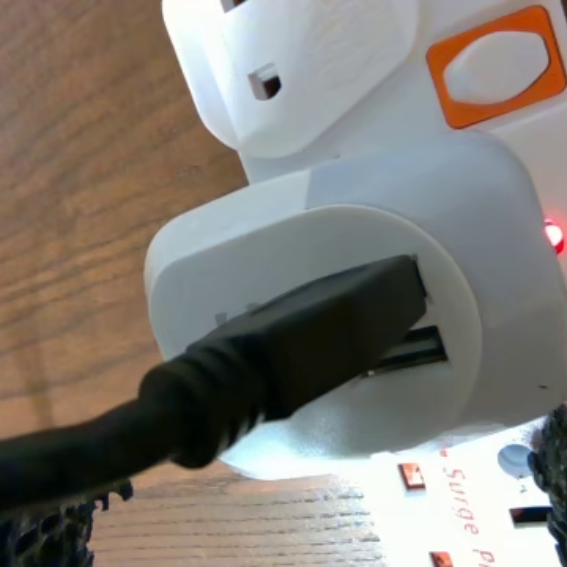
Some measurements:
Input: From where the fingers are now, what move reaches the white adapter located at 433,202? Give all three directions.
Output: 1.8 cm to the right, 5.3 cm up, 0.7 cm back
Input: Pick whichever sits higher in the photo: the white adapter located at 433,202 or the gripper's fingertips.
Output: the white adapter located at 433,202
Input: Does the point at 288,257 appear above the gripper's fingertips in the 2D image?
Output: yes
